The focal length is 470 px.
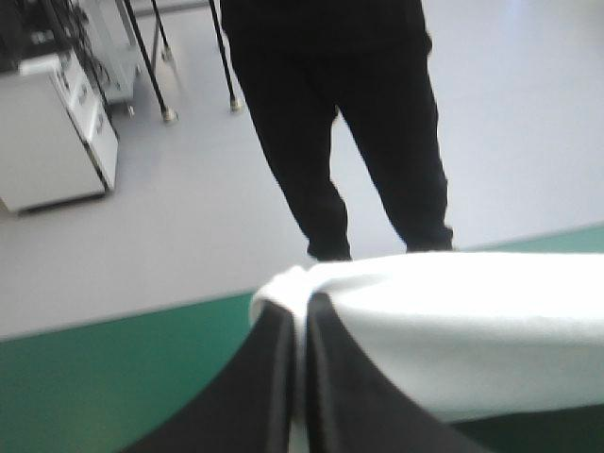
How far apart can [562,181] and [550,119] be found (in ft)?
1.480

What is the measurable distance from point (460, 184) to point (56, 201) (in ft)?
5.562

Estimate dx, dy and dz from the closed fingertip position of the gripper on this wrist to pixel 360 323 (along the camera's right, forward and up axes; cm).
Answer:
(1.5, 0.6, -0.1)

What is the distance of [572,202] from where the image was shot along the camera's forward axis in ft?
5.325

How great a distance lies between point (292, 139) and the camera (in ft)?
3.432

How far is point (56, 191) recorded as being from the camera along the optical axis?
2.004 metres

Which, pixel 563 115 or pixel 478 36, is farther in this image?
pixel 478 36

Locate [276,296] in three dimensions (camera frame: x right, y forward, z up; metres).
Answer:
(-0.005, 0.111, -0.022)

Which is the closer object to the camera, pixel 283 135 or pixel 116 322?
pixel 116 322

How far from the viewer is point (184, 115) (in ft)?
8.675

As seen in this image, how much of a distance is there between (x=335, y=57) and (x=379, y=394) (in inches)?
32.04

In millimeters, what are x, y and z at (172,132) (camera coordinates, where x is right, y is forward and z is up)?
(-675, 2507, 380)

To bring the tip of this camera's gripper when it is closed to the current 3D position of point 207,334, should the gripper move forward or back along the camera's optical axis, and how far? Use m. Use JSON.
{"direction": "forward", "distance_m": 0.319}

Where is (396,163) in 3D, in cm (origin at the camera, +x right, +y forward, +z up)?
(21.3, 101.0, 8.6)

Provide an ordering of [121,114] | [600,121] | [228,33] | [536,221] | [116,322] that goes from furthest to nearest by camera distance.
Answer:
[121,114]
[600,121]
[536,221]
[228,33]
[116,322]

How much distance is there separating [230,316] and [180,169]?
73.06 inches

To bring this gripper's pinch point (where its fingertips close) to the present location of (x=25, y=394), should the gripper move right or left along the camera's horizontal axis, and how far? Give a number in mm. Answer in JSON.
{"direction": "left", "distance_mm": 240}

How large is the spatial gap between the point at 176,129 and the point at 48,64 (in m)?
0.859

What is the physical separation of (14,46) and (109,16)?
4.530ft

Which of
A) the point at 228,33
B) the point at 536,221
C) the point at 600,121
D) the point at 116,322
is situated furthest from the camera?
the point at 600,121

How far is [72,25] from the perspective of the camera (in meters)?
2.197

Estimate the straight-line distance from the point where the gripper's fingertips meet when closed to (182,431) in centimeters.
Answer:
6.0

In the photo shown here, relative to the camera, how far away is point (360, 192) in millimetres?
1798

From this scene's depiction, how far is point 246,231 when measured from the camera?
5.965 feet

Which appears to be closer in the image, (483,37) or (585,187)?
(585,187)

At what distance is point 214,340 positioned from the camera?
433mm

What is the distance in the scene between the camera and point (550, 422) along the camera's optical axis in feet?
1.124
